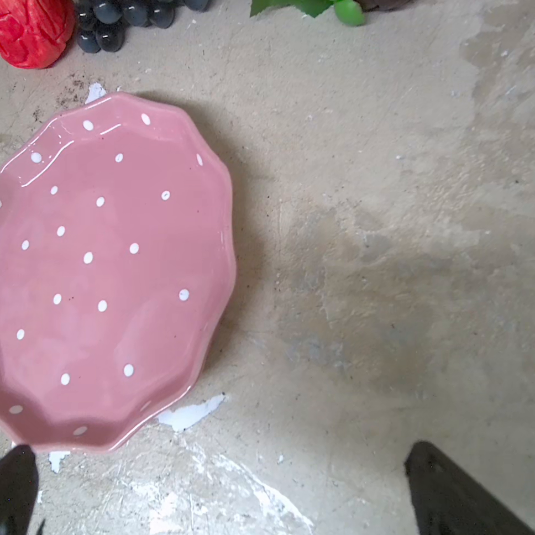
To get the pink polka-dot fruit bowl at pixel x=96, y=268 centred in the shot as soon as possible, should the camera turn left or right?
A: left B: right
A

In normalised coordinates running from -1 at the left edge to +1 at the right edge, is the pink polka-dot fruit bowl at pixel x=96, y=268's horizontal coordinate positive or negative?
A: negative B: positive
A

